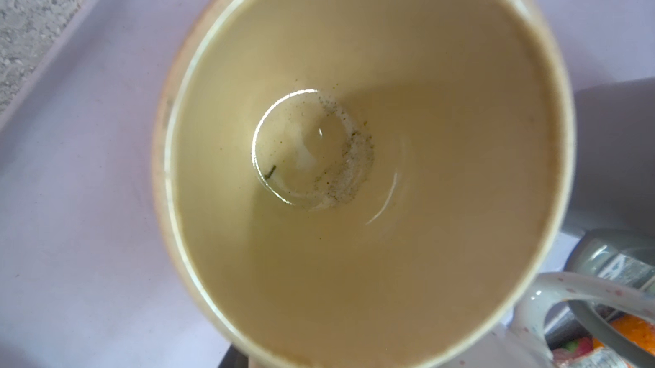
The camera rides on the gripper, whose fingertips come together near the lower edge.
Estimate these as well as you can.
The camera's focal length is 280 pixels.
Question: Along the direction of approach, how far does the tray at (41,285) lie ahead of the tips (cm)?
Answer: 4.2 centimeters

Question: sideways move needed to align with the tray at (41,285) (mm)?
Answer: left by 122 millimeters

